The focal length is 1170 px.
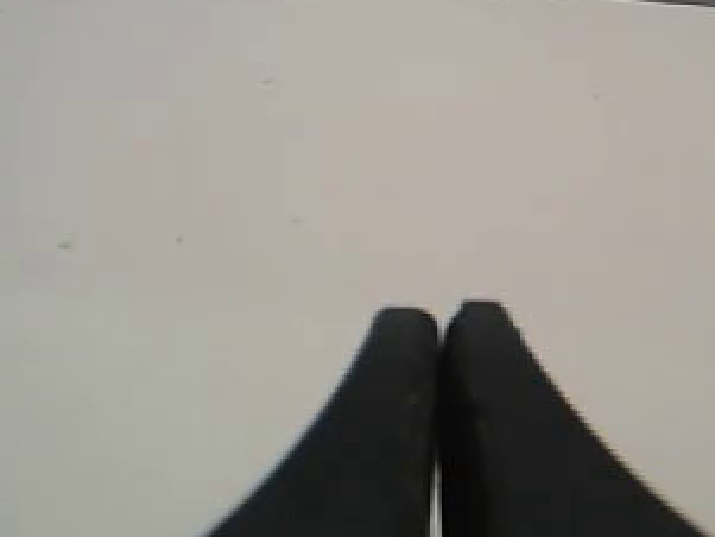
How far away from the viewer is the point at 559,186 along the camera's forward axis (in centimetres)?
50.6

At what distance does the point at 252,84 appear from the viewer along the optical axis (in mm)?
570

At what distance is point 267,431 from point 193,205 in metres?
0.131

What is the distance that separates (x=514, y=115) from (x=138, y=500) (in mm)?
273

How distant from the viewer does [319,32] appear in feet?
2.026

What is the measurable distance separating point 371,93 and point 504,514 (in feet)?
1.630

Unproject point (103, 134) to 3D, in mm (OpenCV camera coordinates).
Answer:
(-113, -60, 527)

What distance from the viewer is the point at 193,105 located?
1.808 ft

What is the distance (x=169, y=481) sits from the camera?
1.216ft

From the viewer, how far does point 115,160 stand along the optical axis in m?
0.512

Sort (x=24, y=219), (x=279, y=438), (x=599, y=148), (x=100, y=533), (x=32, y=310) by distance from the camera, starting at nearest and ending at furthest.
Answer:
(x=100, y=533), (x=279, y=438), (x=32, y=310), (x=24, y=219), (x=599, y=148)

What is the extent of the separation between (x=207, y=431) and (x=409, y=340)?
11.34 inches

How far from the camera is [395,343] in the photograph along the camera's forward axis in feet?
0.352

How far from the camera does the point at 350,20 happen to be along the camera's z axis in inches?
24.90

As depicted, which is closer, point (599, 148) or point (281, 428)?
point (281, 428)

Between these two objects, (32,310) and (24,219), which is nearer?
(32,310)

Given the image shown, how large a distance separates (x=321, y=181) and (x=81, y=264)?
10.7 centimetres

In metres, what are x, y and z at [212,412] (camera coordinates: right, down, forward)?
(-0.047, 0.046, 0.394)

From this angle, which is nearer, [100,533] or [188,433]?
[100,533]

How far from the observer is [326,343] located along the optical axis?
0.422 m

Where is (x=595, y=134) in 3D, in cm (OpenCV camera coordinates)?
(11.2, -6.3, 54.2)

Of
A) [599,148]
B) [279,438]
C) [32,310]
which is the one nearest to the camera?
[279,438]

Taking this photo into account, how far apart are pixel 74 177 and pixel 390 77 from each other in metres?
0.168
